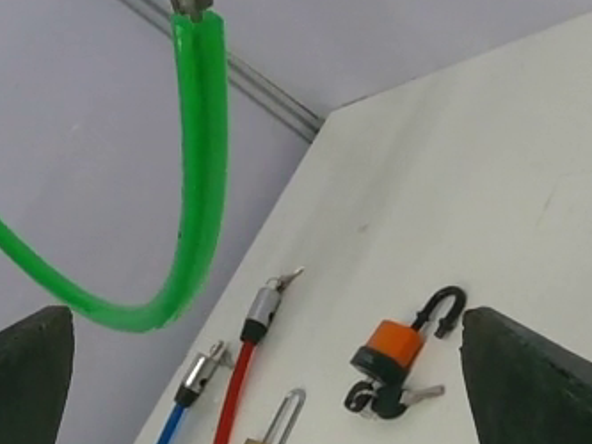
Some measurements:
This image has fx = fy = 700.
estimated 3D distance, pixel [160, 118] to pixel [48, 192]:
182mm
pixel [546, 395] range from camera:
104mm
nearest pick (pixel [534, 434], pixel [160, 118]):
Pixel [534, 434]
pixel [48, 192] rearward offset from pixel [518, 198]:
391mm
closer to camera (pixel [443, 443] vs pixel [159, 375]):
Pixel [443, 443]
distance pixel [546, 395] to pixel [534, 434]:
9mm
